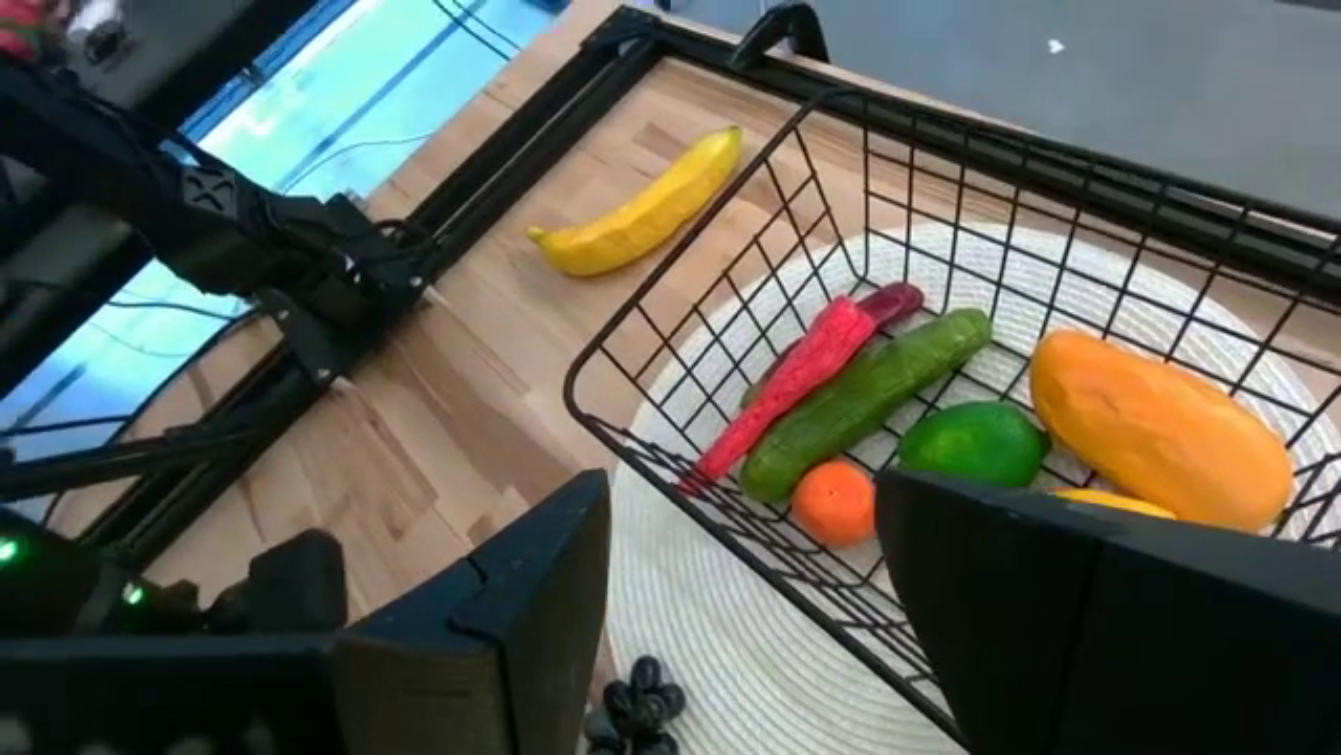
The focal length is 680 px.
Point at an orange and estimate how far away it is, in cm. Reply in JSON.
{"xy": [834, 489], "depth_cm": 34.6}
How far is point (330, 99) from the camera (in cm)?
285.0
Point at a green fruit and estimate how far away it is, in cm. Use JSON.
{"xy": [979, 443], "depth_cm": 32.2}
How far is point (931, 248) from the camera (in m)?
0.43
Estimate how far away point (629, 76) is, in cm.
62.6
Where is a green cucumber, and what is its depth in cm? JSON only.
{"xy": [883, 378], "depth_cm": 36.2}
